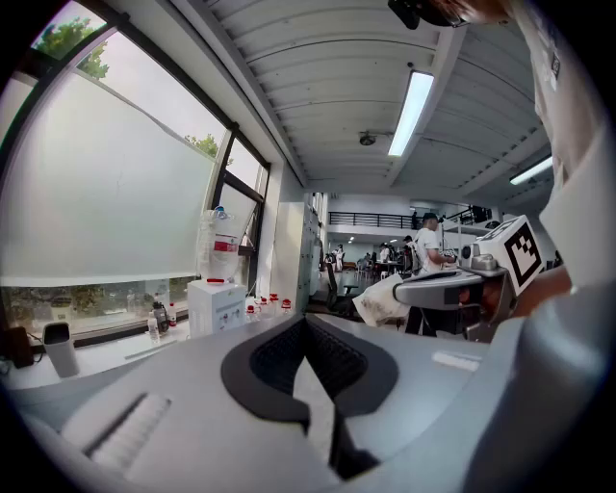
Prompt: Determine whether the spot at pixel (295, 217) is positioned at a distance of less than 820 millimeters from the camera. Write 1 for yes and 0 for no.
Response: 0

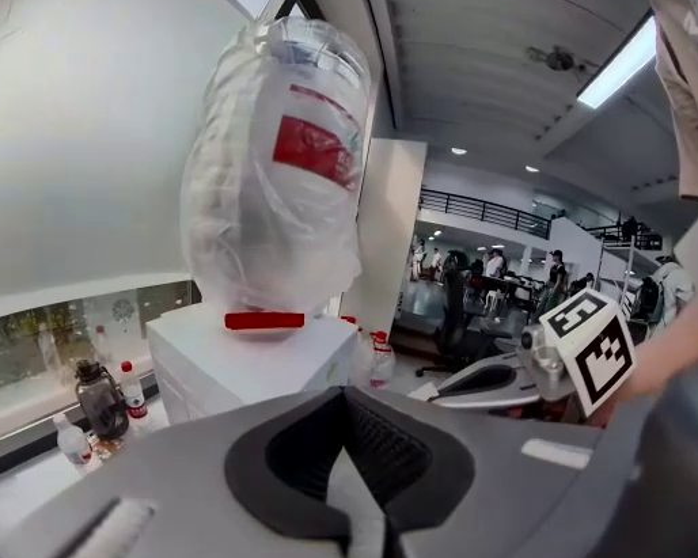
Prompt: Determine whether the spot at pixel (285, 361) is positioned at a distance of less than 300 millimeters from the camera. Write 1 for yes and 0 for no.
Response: 1

